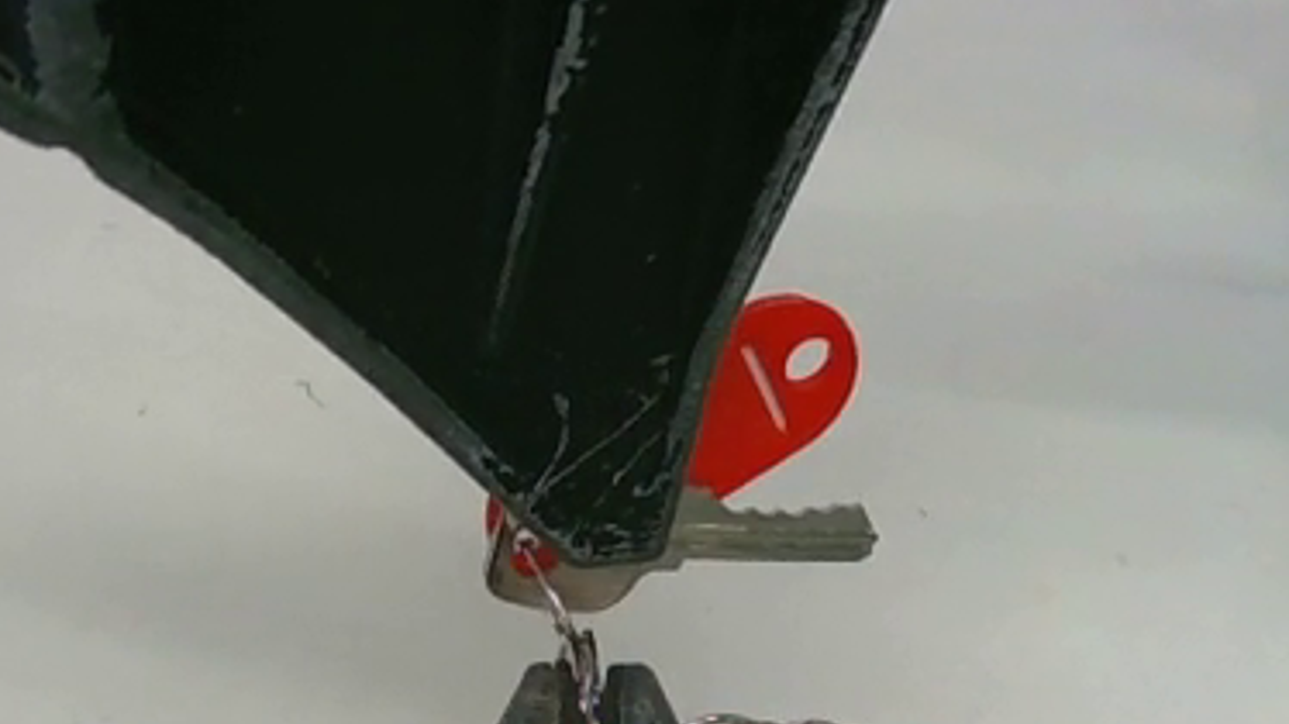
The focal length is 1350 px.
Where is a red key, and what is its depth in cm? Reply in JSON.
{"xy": [773, 401], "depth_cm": 15.7}
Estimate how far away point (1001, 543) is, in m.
0.364
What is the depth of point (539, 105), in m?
0.111
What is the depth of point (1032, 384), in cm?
39.9
